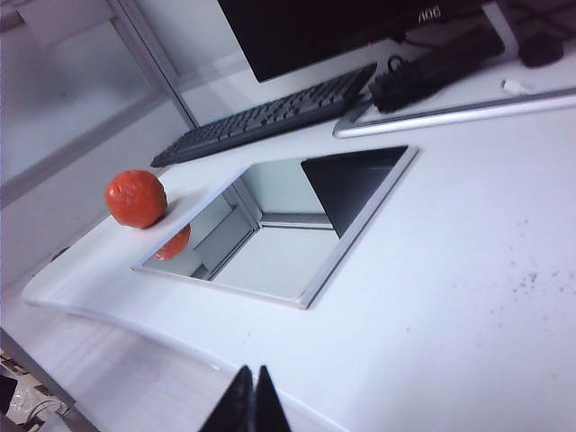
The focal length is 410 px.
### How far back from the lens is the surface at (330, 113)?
Its depth is about 565 mm.

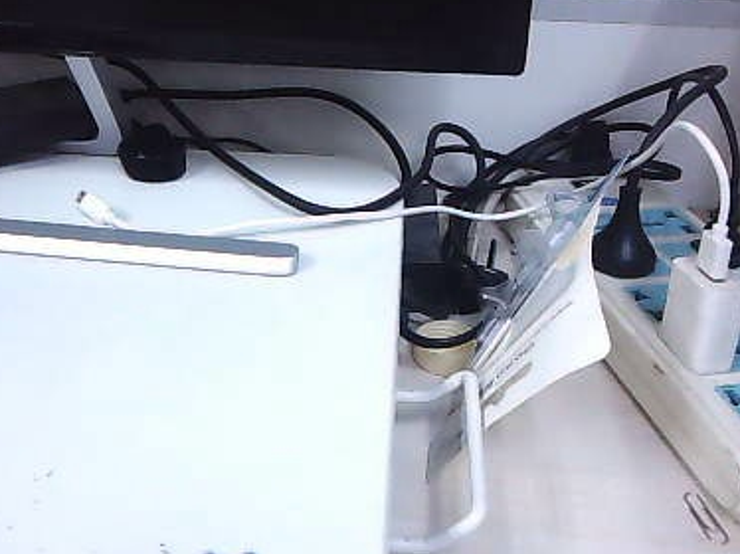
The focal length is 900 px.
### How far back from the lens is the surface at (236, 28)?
Its depth is about 413 mm.

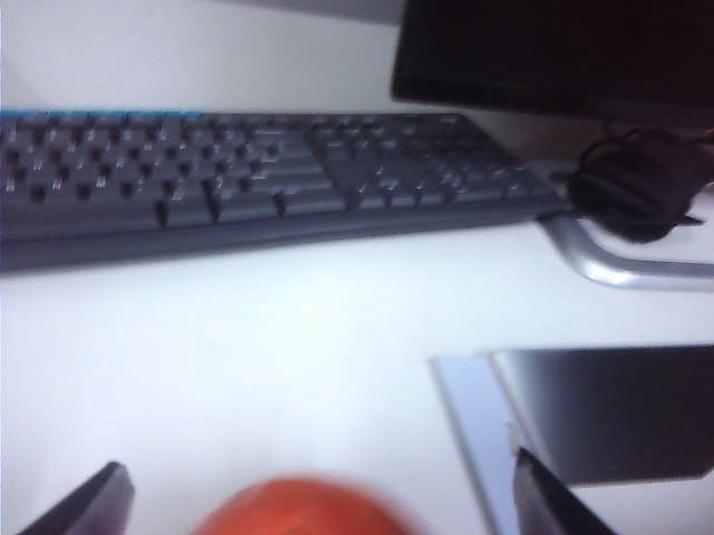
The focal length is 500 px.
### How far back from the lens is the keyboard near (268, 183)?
Its depth is about 287 mm.

